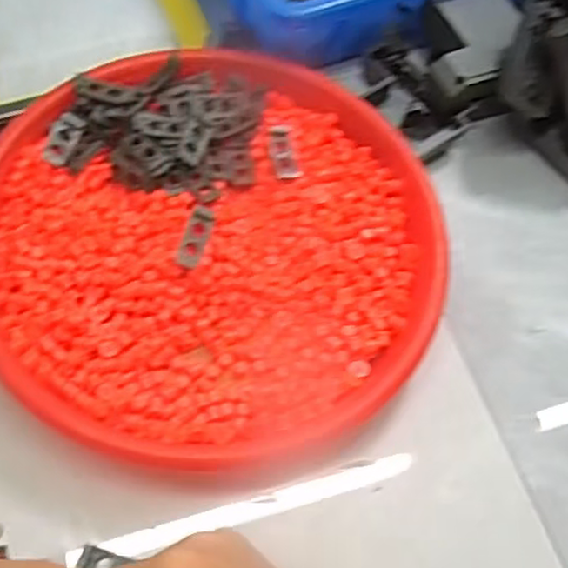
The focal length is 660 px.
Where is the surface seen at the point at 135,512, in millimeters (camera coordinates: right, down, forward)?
(-73, 112, 312)

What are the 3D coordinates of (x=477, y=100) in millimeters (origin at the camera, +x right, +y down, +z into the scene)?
(117, -110, 429)

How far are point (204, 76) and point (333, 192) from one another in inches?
4.31

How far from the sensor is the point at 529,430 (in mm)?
354

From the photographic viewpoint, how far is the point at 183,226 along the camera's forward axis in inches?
14.30

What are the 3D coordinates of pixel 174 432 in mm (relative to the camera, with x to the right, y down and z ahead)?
(-53, 72, 315)

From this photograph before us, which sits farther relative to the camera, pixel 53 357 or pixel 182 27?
pixel 182 27

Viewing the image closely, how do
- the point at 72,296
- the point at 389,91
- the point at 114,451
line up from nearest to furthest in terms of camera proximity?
the point at 114,451 → the point at 72,296 → the point at 389,91

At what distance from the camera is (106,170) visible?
38.5 cm

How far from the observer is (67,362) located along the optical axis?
323 mm

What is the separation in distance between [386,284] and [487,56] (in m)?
0.170

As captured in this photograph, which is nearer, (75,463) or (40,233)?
(75,463)

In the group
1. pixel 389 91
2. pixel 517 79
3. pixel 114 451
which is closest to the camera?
pixel 114 451

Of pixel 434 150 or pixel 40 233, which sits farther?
pixel 434 150

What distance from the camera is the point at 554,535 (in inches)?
12.95

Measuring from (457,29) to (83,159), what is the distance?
0.803 feet

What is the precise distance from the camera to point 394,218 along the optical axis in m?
0.381

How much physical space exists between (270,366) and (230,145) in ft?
0.460

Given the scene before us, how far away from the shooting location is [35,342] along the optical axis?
0.321 meters

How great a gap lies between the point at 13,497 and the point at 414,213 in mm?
260

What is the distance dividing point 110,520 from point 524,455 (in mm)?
212

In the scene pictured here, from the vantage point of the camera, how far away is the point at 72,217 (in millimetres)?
362

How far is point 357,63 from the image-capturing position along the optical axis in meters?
0.460
